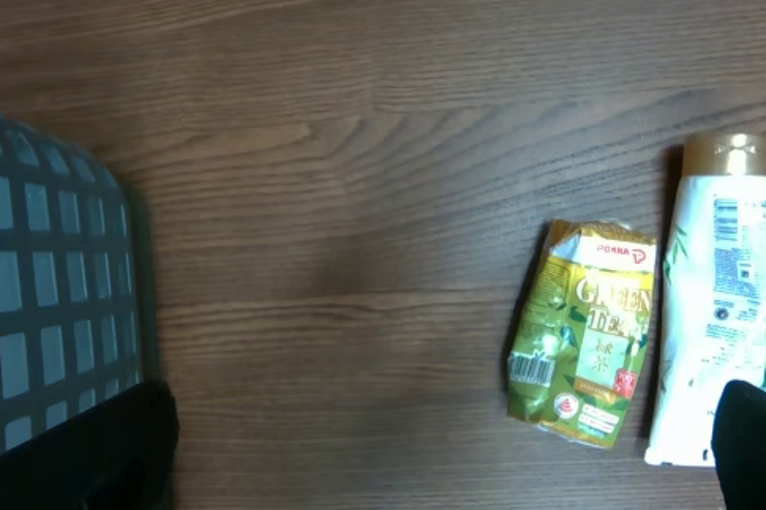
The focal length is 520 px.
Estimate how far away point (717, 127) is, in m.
0.349
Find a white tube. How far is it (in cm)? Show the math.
Location: (716, 266)
Edge pixels: (699, 464), (731, 134)
Apparent span = sqrt((731 - 699)^2 + (464 - 134)^2) = 332 px
Physical span: about 20.4 cm
Depth = focal length * physical span / apparent span = 520 * 20.4 / 332 = 32.0 cm
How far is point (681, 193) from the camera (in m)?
0.324
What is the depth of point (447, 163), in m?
0.358
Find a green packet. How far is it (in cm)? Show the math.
Location: (577, 357)
Edge pixels: (553, 431), (618, 225)
Apparent span = sqrt((618 - 553)^2 + (431 - 225)^2) = 216 px
Physical span: about 12.8 cm
Depth = focal length * physical span / apparent span = 520 * 12.8 / 216 = 30.8 cm
